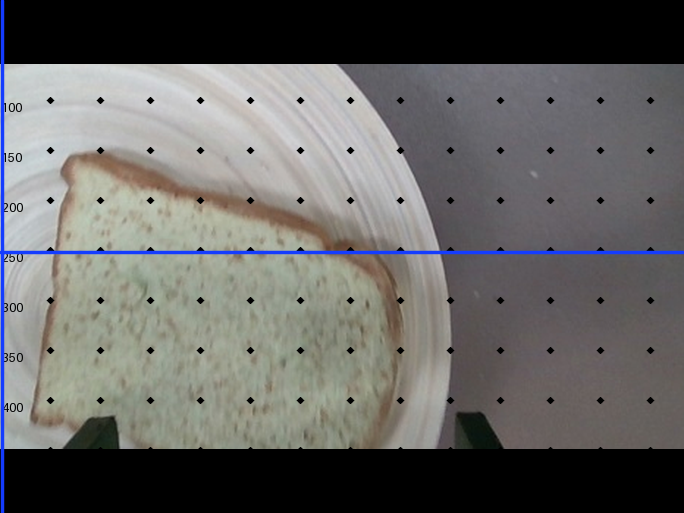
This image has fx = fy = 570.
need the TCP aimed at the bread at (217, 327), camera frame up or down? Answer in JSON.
{"estimate": "up"}
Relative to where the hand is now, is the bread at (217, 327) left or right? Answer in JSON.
{"estimate": "left"}
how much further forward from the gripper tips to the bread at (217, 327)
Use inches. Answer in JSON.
{"estimate_in": 1.7}
